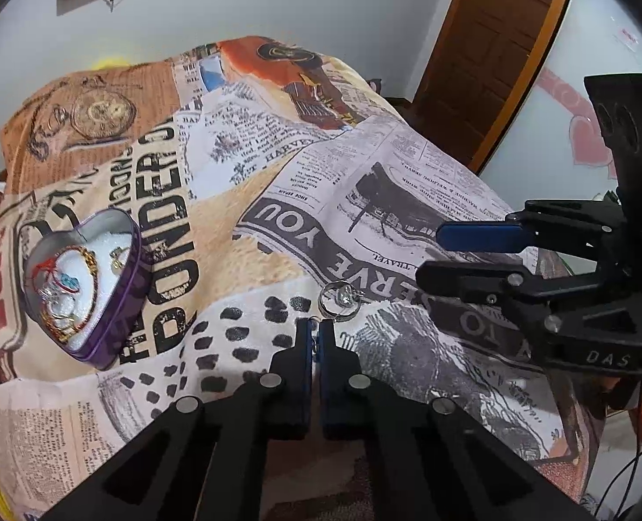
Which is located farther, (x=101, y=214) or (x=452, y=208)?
(x=452, y=208)

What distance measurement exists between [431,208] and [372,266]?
0.11 m

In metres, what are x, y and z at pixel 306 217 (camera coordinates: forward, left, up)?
(0.160, 0.009, 0.025)

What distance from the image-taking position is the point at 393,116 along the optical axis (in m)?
0.38

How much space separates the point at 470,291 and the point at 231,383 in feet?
0.35

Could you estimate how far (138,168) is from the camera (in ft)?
0.64

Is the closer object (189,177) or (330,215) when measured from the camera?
(330,215)

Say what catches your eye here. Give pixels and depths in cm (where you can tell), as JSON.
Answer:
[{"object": "bedspread", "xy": [404, 189], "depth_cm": 23.6}, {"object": "purple heart-shaped tin", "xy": [86, 285], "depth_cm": 12.0}, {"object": "silver ring", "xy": [339, 298]}]

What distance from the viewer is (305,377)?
0.08m

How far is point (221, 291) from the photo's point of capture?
0.13 metres

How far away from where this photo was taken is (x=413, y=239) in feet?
0.59

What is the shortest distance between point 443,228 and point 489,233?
2.9 cm

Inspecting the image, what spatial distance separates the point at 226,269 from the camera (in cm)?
14.0

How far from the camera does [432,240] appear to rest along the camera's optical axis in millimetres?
181

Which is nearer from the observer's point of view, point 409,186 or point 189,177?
point 189,177

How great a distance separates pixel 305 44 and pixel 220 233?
154.0cm

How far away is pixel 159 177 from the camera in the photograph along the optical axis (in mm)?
198

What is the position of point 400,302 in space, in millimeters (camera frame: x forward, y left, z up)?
(140, -43, -22)
